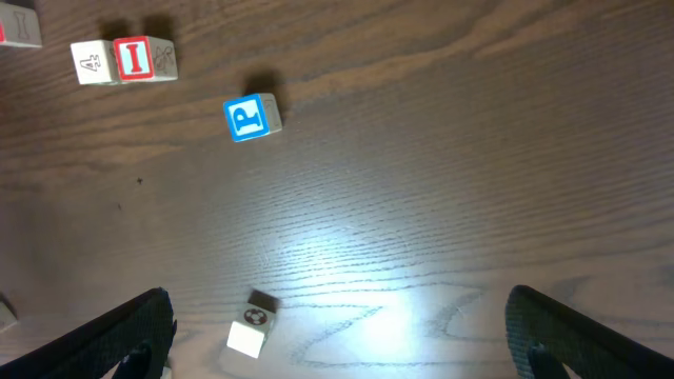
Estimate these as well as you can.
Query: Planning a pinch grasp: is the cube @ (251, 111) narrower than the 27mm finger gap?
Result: No.
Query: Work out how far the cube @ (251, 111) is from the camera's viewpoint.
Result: The camera is 245mm from the cube @ (251, 111).
